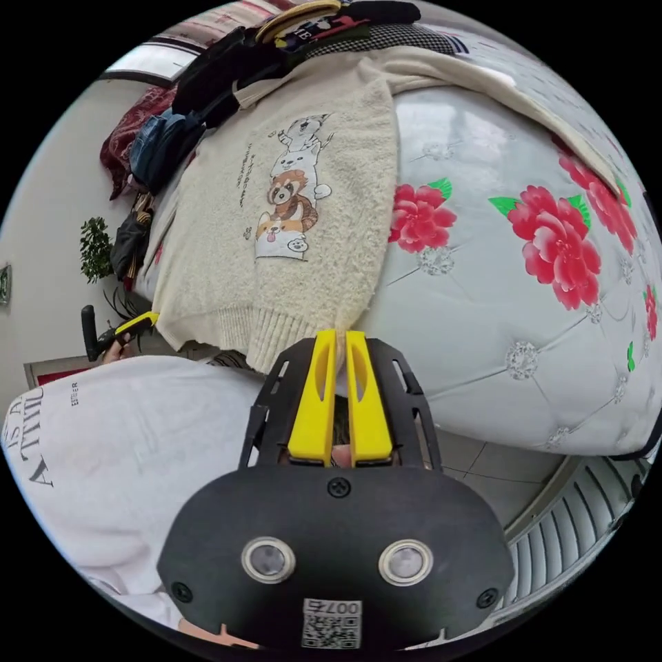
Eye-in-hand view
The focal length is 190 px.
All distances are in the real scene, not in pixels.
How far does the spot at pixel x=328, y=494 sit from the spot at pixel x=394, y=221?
0.185 metres.
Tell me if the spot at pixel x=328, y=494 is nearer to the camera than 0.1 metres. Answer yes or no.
Yes.
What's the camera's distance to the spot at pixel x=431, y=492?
0.040 metres.
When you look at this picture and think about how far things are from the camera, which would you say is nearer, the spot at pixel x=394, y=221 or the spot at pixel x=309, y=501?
The spot at pixel x=309, y=501.
